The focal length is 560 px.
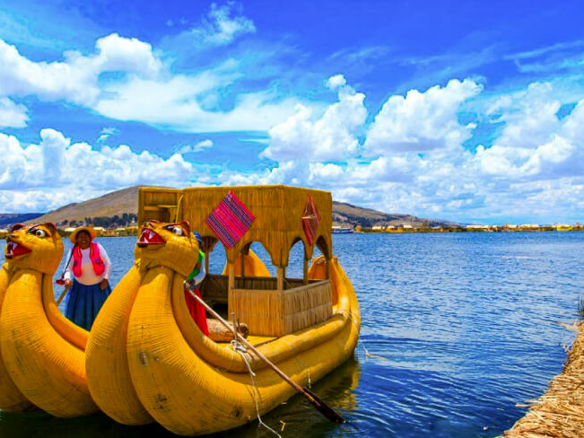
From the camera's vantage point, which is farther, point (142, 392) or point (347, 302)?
point (347, 302)

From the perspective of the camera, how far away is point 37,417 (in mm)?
10052

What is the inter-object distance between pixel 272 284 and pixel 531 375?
21.9ft

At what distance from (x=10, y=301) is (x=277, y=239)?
4920mm

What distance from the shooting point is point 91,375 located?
753 centimetres

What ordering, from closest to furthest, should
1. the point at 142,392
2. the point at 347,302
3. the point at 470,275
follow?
the point at 142,392 < the point at 347,302 < the point at 470,275

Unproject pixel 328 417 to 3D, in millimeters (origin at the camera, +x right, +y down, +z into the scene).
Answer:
(655, 3577, 9758)

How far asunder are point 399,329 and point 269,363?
11647 millimetres

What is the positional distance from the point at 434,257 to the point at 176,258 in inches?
2410

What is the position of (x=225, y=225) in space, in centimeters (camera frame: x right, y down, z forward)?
(-121, 15, 1007)

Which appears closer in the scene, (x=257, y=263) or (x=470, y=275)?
(x=257, y=263)

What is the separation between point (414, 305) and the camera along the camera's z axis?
82.5 feet

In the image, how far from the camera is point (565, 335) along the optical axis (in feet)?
59.2

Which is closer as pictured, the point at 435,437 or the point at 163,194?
the point at 435,437

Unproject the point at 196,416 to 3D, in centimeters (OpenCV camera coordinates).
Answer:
(-134, 281, 769)

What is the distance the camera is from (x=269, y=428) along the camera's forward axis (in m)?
9.08

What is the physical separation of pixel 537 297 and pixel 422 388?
17.5 meters

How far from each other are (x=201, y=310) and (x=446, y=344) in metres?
9.87

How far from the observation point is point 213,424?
26.2 ft

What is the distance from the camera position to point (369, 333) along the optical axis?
61.5 ft

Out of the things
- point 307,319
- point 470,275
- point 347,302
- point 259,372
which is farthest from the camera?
point 470,275

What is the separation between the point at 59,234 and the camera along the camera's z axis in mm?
8971

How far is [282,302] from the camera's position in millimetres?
10910
